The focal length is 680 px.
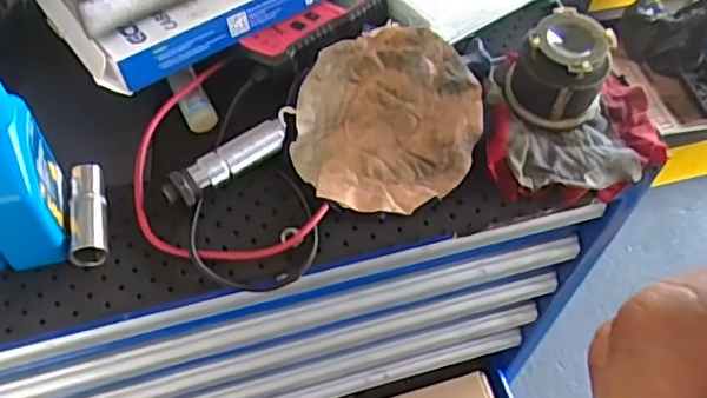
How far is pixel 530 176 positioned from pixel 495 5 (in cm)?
16.8

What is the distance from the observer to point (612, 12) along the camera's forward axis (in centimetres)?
221.3

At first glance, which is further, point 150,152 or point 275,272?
point 150,152

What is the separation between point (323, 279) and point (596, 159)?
0.827 feet

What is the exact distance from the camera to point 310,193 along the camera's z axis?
54.7cm

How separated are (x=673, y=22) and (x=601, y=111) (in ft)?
5.47

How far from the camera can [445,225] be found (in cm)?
54.8

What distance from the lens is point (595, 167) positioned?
1.874ft

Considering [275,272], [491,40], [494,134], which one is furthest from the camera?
[491,40]

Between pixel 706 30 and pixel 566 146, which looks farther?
pixel 706 30

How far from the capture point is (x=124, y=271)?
51.2 cm

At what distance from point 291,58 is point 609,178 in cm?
28.5

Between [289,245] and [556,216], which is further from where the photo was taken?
[556,216]

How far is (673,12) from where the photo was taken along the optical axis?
2.05 meters

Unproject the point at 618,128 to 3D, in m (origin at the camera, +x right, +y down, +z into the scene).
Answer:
(0.234, -0.062, 0.603)

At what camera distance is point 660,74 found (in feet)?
6.74

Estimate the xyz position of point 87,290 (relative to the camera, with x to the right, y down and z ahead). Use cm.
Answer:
(-19.5, 6.7, 50.1)

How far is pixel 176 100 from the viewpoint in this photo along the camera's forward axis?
589 millimetres

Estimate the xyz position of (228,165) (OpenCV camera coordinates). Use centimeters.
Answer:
(-10.0, -2.7, 54.0)

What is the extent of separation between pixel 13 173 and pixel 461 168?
0.33 meters

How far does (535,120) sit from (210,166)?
0.913ft

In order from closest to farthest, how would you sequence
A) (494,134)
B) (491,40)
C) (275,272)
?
(275,272) < (494,134) < (491,40)

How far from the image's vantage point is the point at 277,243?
52.1 centimetres
